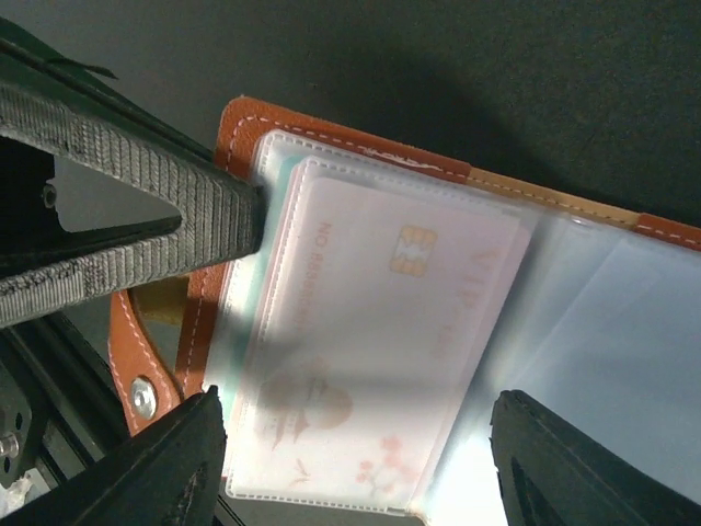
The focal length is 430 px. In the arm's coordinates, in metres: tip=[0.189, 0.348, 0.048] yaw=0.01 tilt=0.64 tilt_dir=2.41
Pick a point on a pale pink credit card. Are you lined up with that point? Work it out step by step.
Pale pink credit card: at (372, 340)
Where the gripper would land if it went straight down: (380, 397)
Error right in the image ~ -0.001 m
Error up in the image ~ 0.015 m
Image right, in the arm's axes = (cos(yaw), sin(yaw)) = (cos(0.01), sin(0.01)) = (1.000, 0.010)
Image up, in the arm's axes = (-sin(yaw), cos(yaw)) = (-0.010, 1.000)
Move = error right * image right + error up * image up = -0.001 * (1.000, 0.010) + 0.015 * (-0.010, 1.000) = (-0.001, 0.015) m
New position = tip + move = (0.189, 0.348) + (-0.001, 0.015) = (0.188, 0.363) m
Length of the move = sqrt((-0.001)**2 + 0.015**2) = 0.015 m
Lined up (within 0.02 m)? 0.015 < 0.02, so yes
